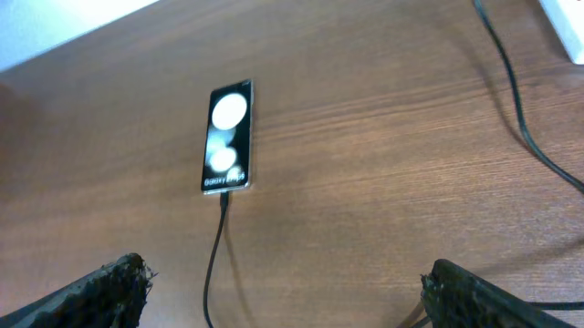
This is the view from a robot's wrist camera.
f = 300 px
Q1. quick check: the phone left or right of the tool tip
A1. left

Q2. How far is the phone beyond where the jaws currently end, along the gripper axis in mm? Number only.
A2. 306

